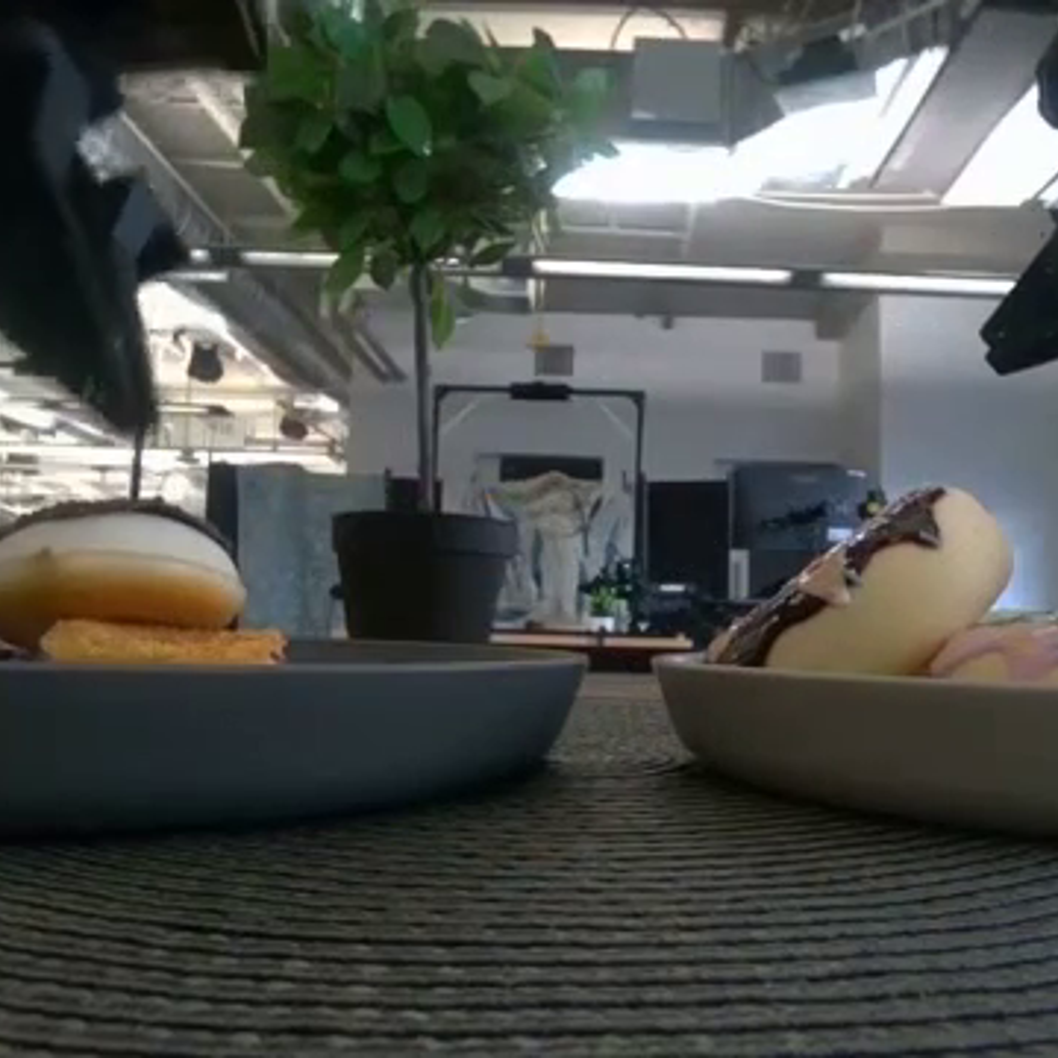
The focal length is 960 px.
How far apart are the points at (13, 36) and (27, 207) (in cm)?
3.4
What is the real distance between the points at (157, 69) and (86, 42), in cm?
1.8
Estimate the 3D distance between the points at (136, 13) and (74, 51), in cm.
2.9
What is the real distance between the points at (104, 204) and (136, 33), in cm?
4.6
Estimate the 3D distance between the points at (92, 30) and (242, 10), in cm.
3.9
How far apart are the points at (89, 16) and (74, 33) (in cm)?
0.8
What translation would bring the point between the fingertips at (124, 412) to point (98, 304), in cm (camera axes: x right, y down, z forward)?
0.1, -2.3, -1.4
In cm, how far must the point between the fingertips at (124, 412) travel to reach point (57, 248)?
3.9
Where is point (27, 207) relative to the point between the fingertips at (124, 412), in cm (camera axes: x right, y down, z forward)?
-1.1, -4.3, -1.9
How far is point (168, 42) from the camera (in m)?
0.258
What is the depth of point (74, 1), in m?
0.239
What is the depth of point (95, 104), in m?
0.267
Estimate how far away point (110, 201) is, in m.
0.254
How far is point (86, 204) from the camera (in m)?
0.253
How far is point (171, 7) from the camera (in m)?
0.246
